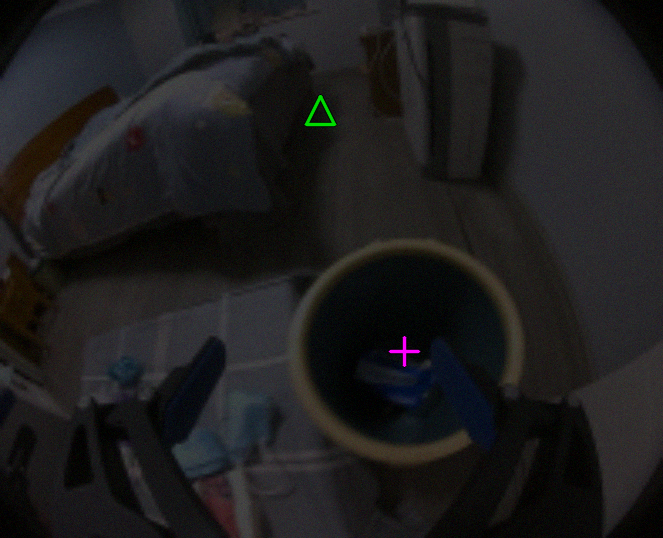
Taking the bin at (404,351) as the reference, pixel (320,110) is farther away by 957 millimetres.
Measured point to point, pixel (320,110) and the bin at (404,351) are 1550 millimetres apart.
